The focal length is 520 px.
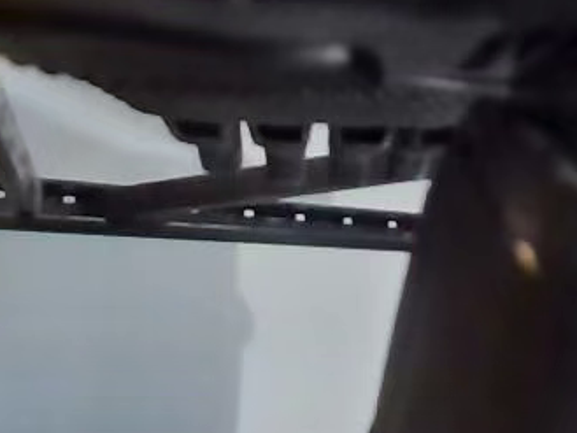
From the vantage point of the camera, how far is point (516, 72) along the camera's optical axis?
52 millimetres

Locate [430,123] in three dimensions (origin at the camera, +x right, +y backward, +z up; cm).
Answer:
(1.8, -6.4, 1.1)

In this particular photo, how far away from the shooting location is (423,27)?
0.048 meters

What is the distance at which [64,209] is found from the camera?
50.6 centimetres

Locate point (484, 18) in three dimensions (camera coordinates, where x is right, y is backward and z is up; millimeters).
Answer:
(18, -47, 18)

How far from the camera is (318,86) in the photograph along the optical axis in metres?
0.058

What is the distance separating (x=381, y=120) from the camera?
0.213 feet

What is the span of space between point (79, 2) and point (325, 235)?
527 millimetres

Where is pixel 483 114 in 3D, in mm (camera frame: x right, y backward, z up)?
(21, -56, 11)

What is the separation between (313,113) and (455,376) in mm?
35

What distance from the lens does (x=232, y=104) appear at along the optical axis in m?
0.065

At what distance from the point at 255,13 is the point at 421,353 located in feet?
0.118

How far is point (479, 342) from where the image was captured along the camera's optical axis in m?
0.045

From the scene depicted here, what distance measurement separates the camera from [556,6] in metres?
0.046

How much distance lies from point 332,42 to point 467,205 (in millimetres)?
22

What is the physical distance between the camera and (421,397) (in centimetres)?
5.0
